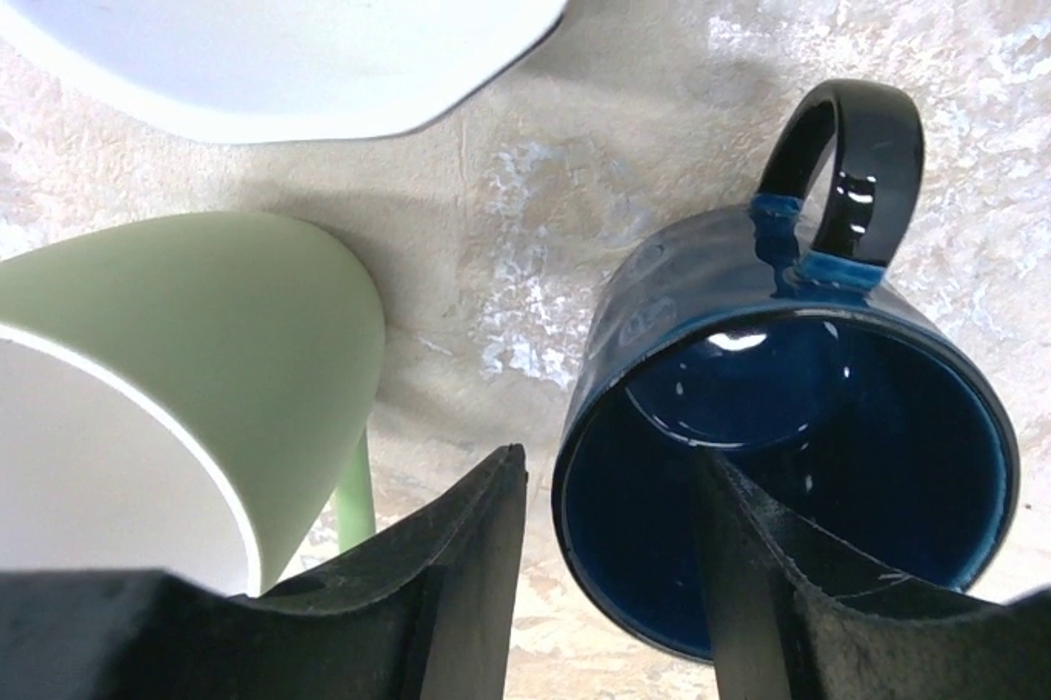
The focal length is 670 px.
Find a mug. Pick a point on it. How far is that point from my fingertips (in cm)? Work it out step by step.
Where the fingertips would meet: pixel (604, 497), depth ~ 14.8 cm
Mug: pixel (765, 360), depth ~ 19.9 cm
Forward = object depth - fingertip depth = 19.9 - 14.8 = 5.1 cm
Right of the fingertips ~ 4.7 cm
Down from the fingertips ~ -3.1 cm
Straight-line distance = sqrt(forward**2 + right**2 + down**2) = sqrt(5.1**2 + 4.7**2 + (-3.1)**2) = 7.6 cm
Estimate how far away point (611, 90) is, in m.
0.174
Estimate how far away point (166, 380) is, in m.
0.109
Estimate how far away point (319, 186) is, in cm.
18.9
